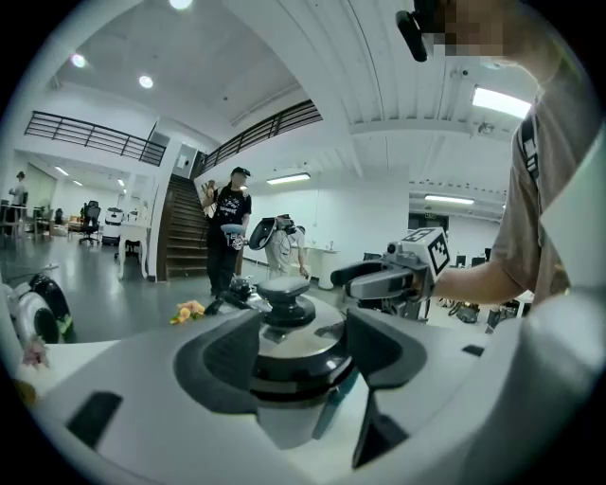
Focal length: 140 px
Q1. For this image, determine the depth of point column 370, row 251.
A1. Around 2.62 m

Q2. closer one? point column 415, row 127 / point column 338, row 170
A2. Point column 415, row 127

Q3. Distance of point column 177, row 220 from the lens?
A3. Around 2.63 m

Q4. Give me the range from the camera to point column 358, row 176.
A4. Around 2.84 m

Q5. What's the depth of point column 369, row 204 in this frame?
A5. Around 2.70 m

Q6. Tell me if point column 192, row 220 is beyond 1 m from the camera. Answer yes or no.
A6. Yes

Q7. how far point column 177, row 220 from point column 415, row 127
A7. Around 4.60 m

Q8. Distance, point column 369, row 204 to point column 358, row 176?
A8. Around 0.69 m

